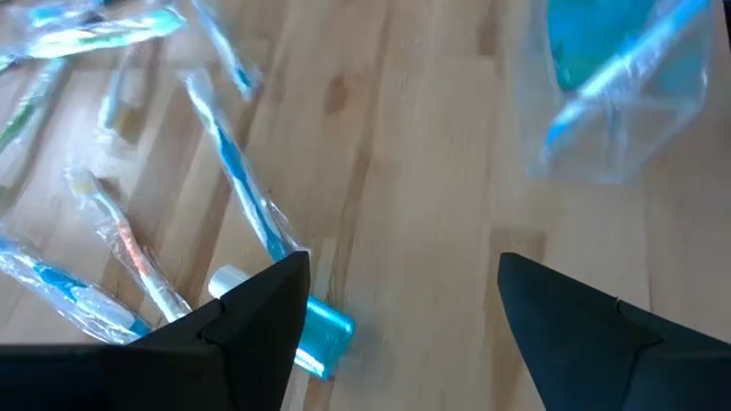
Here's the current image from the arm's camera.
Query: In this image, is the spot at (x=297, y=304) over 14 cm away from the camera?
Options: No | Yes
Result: No
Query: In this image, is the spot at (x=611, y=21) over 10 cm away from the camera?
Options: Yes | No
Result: Yes
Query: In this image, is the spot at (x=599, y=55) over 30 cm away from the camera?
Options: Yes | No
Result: No
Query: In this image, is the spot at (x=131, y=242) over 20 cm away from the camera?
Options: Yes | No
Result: Yes
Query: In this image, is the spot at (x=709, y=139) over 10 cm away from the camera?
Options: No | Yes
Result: Yes
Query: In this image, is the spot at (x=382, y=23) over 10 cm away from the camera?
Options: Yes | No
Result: Yes
